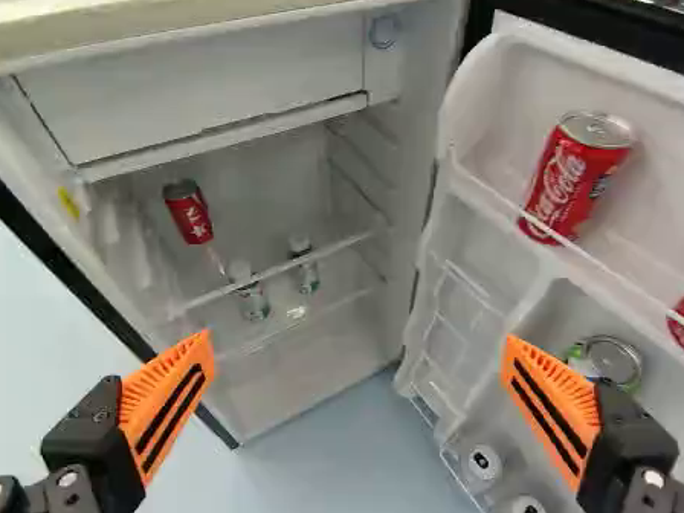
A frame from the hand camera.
Of the point at (72, 190) and the fridge at (205, 14), nearest the camera position is the fridge at (205, 14).
Between the point at (533, 106) and the point at (403, 63), the nearer to the camera turns out to be the point at (533, 106).
The red can at (185, 211) and the fridge at (205, 14) sit about 37.9 centimetres from each other.
